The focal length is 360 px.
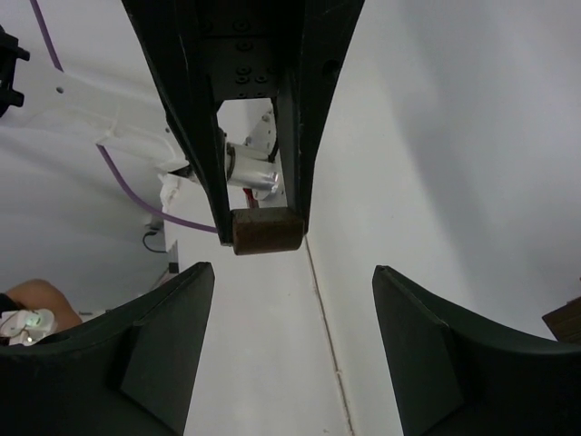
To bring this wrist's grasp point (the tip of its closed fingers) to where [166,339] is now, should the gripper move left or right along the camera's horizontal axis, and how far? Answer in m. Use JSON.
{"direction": "left", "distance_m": 0.033}

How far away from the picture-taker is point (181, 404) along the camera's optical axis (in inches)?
4.29

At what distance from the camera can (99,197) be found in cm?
118.3

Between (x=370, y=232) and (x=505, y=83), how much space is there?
19.2 cm

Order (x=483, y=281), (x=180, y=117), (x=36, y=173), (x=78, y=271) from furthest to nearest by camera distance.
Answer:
1. (x=78, y=271)
2. (x=36, y=173)
3. (x=483, y=281)
4. (x=180, y=117)

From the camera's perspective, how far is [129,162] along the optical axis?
1063 millimetres

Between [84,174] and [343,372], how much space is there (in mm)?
1021

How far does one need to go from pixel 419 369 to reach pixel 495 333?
24 mm

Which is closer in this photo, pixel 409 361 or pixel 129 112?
pixel 409 361

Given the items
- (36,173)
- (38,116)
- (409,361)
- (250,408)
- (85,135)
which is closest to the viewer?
(409,361)

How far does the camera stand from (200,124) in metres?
0.137

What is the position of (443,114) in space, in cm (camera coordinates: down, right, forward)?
(-10.4, 14.1, 34.3)

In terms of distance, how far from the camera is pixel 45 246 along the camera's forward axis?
51.59 inches

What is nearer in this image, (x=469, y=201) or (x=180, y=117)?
(x=180, y=117)

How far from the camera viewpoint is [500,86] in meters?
0.300

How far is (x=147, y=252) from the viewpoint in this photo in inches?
59.70

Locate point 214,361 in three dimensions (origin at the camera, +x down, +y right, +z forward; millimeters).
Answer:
(274, -162, 698)

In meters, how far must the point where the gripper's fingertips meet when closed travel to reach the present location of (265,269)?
0.429

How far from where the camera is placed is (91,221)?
1.270 meters

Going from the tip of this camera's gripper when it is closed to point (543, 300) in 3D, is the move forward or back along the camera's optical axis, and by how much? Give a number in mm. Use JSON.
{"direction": "forward", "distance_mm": 112}

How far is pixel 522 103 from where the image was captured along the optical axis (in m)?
0.285

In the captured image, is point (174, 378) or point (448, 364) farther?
point (174, 378)

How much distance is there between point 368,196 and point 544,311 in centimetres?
20.8

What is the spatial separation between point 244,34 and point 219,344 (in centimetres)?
63.5

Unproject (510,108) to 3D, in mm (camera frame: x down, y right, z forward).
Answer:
(-94, 176, 292)

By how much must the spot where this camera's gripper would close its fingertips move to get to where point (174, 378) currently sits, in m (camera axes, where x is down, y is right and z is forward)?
(0.024, -0.033, -0.046)

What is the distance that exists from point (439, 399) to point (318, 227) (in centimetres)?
40.4
